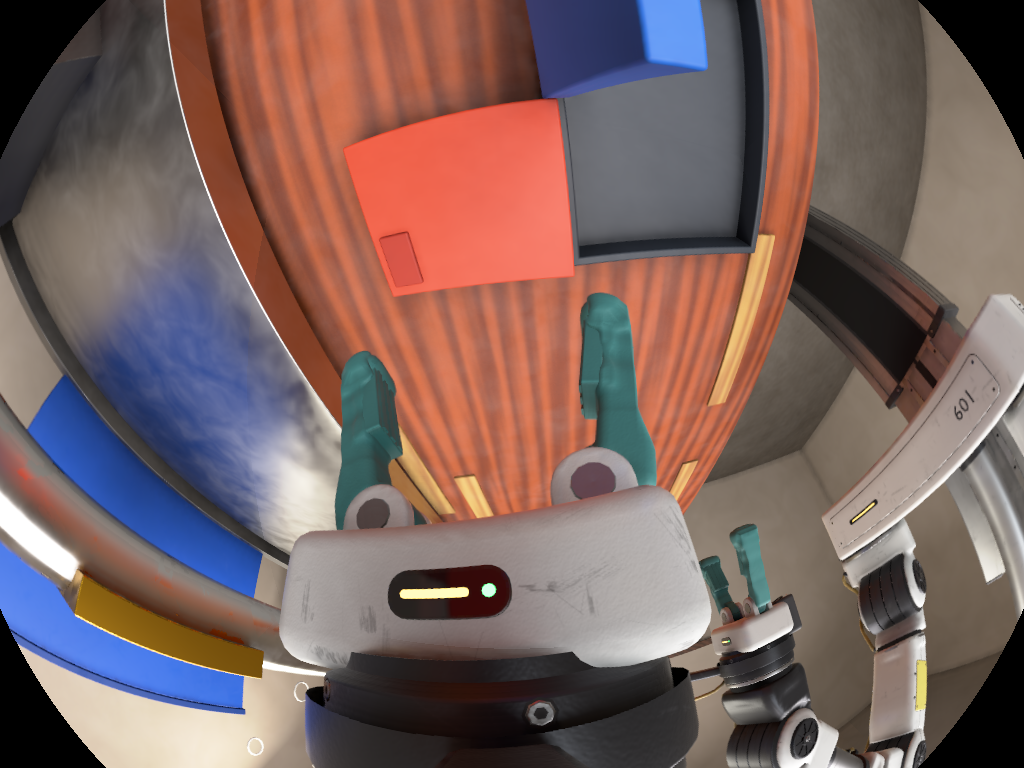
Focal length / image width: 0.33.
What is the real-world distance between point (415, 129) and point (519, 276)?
0.463ft

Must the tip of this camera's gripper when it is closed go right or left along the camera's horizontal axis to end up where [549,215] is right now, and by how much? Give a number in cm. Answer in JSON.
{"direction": "right", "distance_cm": 3.9}

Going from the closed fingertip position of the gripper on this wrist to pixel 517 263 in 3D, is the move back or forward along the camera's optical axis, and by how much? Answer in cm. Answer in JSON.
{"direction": "forward", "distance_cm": 13.1}

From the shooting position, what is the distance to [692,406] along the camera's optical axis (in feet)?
1.548

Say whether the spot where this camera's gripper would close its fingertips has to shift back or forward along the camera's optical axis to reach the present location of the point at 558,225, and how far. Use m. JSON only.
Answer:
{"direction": "forward", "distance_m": 0.106}

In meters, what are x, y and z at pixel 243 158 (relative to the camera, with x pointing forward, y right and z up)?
(0.186, -0.243, 0.204)

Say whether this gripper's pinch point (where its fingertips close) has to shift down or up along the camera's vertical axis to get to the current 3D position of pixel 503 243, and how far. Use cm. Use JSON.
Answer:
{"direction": "up", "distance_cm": 9.2}

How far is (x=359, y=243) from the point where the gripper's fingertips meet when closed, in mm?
226

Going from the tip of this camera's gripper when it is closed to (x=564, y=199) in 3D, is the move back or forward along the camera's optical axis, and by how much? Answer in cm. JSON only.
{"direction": "forward", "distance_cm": 9.1}

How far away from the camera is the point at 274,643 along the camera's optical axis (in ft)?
0.920

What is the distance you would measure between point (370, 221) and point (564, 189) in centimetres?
15.2

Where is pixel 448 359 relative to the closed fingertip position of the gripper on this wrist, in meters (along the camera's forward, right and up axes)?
(0.250, -0.059, 0.013)

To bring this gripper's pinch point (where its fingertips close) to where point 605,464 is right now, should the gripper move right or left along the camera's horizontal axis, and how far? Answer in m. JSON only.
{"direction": "right", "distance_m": 0.031}

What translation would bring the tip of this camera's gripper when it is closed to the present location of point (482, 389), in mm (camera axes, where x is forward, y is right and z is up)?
(287, -24, -21)

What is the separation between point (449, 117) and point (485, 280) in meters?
0.133

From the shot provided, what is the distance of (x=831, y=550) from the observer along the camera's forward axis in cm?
163.8

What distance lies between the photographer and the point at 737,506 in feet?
7.229

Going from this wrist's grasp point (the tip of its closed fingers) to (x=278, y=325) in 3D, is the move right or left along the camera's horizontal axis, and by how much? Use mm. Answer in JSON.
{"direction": "left", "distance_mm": 195}

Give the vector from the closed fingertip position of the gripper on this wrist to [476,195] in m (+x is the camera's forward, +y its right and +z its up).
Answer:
(0.094, -0.014, 0.121)

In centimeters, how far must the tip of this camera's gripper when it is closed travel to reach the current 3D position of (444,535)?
8.3
